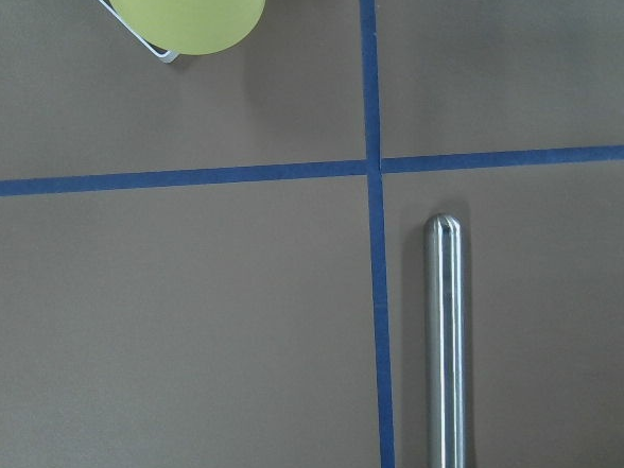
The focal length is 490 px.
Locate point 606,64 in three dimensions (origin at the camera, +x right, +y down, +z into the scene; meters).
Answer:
(0.195, -0.113, 0.330)

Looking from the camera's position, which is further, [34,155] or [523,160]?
[523,160]

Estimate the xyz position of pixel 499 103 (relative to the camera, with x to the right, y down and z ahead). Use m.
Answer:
(0.123, -0.086, 0.328)

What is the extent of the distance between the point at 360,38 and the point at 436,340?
0.20 m

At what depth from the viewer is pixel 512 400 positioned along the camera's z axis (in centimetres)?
34.7

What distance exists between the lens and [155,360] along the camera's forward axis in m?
0.33

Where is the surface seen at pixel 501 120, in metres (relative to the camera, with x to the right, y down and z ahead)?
(0.125, -0.075, 0.329)

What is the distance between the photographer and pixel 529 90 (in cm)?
32.9

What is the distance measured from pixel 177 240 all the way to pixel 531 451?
28.8 cm

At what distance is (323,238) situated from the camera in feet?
1.08

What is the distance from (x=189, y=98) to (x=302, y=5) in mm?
93

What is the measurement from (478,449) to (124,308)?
0.864 feet

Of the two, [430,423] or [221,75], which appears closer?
[221,75]

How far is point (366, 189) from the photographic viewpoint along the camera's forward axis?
12.89 inches

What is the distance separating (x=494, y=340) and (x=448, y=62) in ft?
0.62

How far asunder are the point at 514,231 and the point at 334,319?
13.5cm

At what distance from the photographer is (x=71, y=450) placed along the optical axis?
330 mm

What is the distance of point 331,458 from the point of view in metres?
0.34

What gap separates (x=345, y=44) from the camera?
0.32m

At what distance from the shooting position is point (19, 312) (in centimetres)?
31.9
